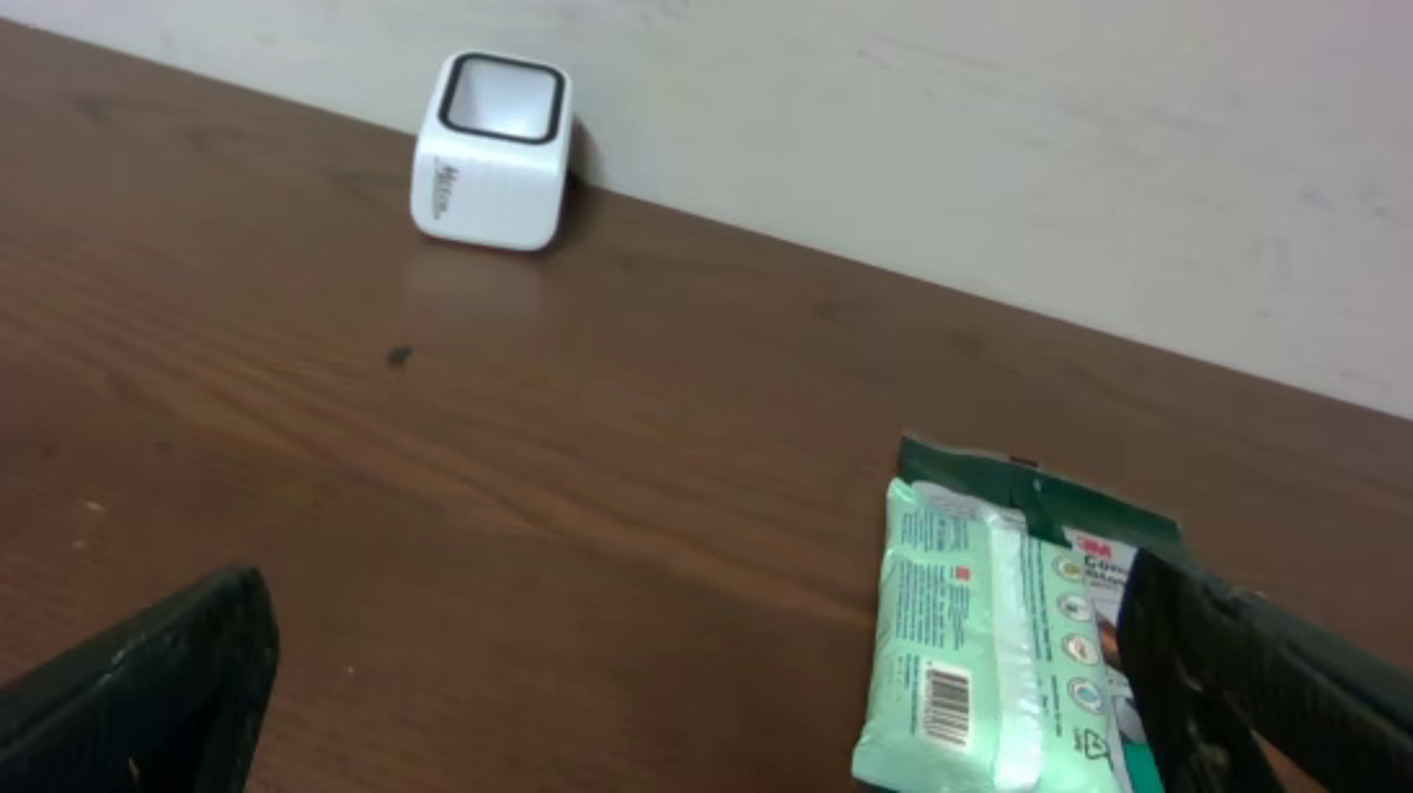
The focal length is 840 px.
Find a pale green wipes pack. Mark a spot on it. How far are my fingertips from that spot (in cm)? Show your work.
Where the fingertips would meet: pixel (680, 632), depth ≈ 9.5 cm
Pale green wipes pack: pixel (985, 693), depth ≈ 26.9 cm
Ahead = object depth − fingertip depth = 26.9 − 9.5 = 17.4 cm
Right of the fingertips ≈ 9.8 cm
Down from the fingertips ≈ 8.5 cm
Total distance = √(ahead² + right² + down²) = √(17.4² + 9.8² + 8.5²) = 21.7 cm
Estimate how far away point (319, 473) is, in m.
0.33
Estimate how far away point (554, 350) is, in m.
0.44
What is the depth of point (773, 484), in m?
0.38
